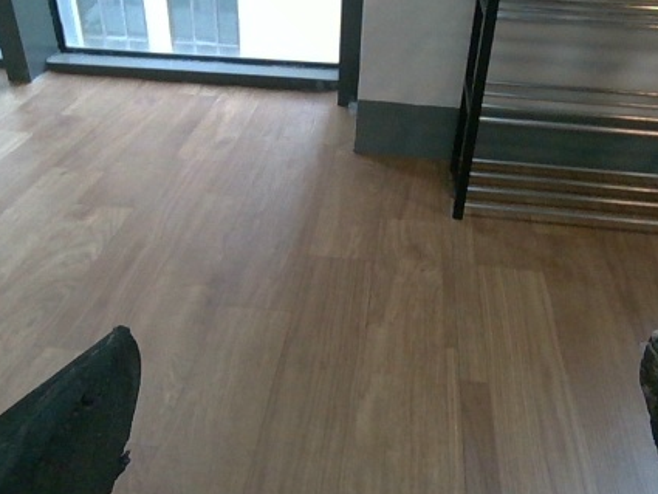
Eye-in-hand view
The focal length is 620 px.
The z-distance from the camera to the spot at pixel 324,236 is 1026 mm.
The estimated distance from the spot at pixel 336,107 to the spot at pixel 324,236 is 553 mm.
As for the spot at pixel 406,315 and the spot at pixel 476,181, the farther away is the spot at pixel 476,181.
The distance from the camera to the spot at pixel 344,118 comes out to 1426 mm.
Checking the spot at pixel 336,107 against the spot at pixel 471,264, the one with less depth is the spot at pixel 471,264.
The spot at pixel 624,228 sits 1052 mm from the camera.
